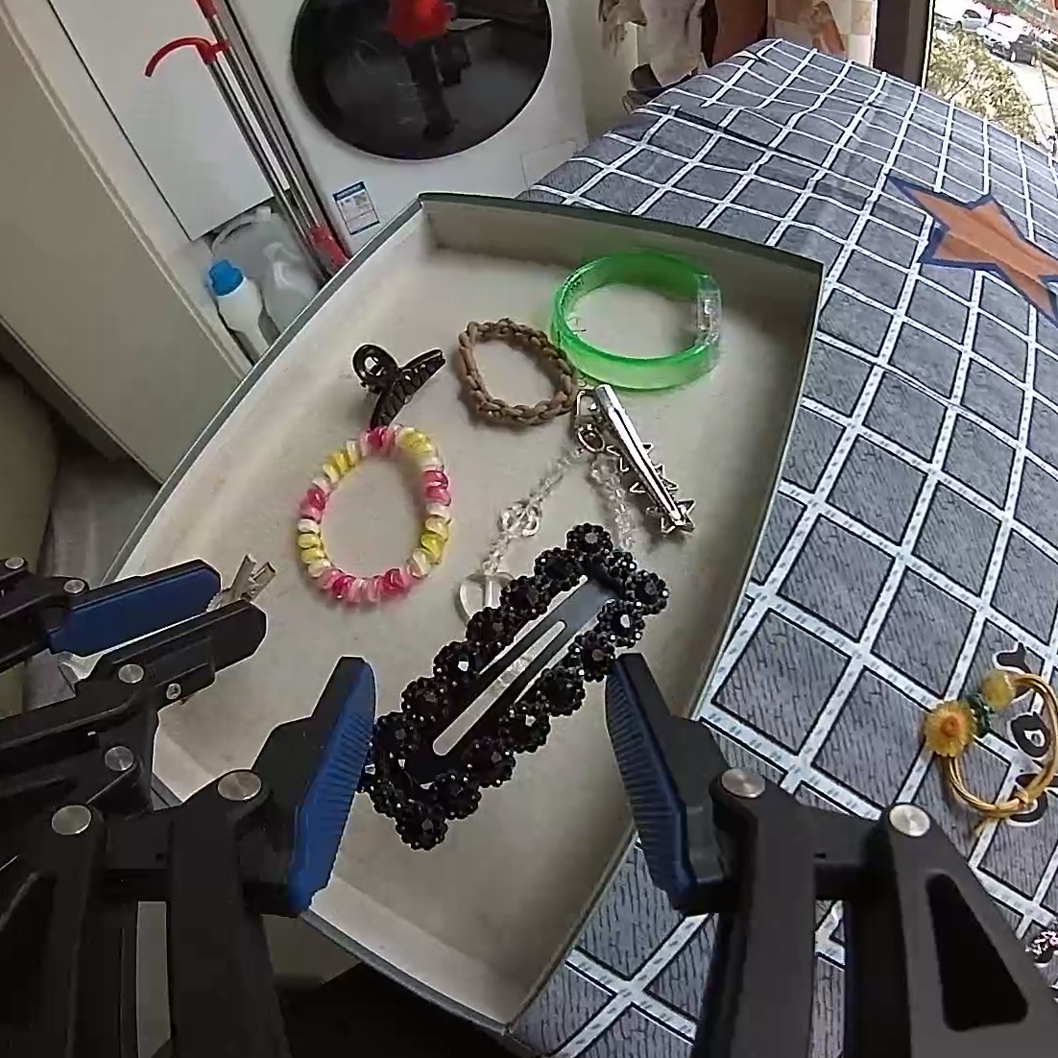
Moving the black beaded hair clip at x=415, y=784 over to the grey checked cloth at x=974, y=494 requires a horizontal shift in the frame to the right.
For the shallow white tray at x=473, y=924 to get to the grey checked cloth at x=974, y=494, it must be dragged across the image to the right.
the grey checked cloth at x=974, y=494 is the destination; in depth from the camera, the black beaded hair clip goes farther
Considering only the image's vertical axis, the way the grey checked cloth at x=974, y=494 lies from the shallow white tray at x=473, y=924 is up.
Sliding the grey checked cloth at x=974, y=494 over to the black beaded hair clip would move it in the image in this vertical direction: down.
